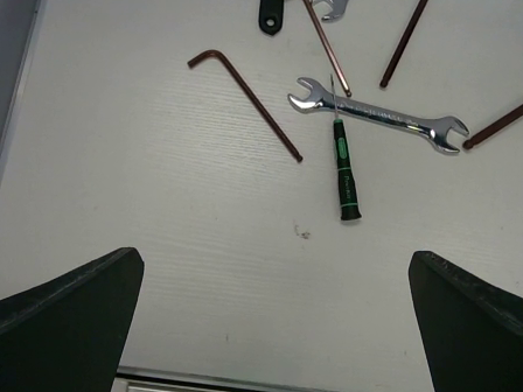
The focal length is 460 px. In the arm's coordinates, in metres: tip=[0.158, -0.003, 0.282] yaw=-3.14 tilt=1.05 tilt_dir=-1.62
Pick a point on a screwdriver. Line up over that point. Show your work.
Screwdriver: pixel (347, 187)
Spot straight below the gripper: (258, 273)
Error right in the image ≈ 0.081 m
Error up in the image ≈ 0.080 m
Image right, in the arm's axes = (cos(yaw), sin(yaw)) = (cos(-3.14), sin(-3.14)) = (-1.000, -0.002)
Image up, in the arm's axes = (-sin(yaw), cos(yaw)) = (0.002, -1.000)
Move = error right * image right + error up * image up = 0.081 * (-1.000, -0.002) + 0.080 * (0.002, -1.000) = (-0.081, -0.080) m
New position = tip + move = (0.158, -0.003) + (-0.081, -0.080) = (0.077, -0.083) m
Length of the move = sqrt((-0.081)^2 + (-0.080)^2) = 0.114 m
Already lined up (within 0.02 m)? 0.114 >= 0.02, so no
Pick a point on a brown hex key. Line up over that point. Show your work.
Brown hex key: pixel (207, 54)
Spot straight below the gripper: (258, 273)
Error right in the image ≈ -0.055 m
Error up in the image ≈ 0.212 m
Image right, in the arm's axes = (cos(yaw), sin(yaw)) = (cos(-3.14), sin(-3.14)) = (-1.000, -0.002)
Image up, in the arm's axes = (-sin(yaw), cos(yaw)) = (0.002, -1.000)
Move = error right * image right + error up * image up = -0.055 * (-1.000, -0.002) + 0.212 * (0.002, -1.000) = (0.055, -0.212) m
New position = tip + move = (0.158, -0.003) + (0.055, -0.212) = (0.213, -0.215) m
Length of the move = sqrt(0.055^2 + (-0.212)^2) = 0.219 m
Already lined up (within 0.02 m)? 0.219 >= 0.02, so no
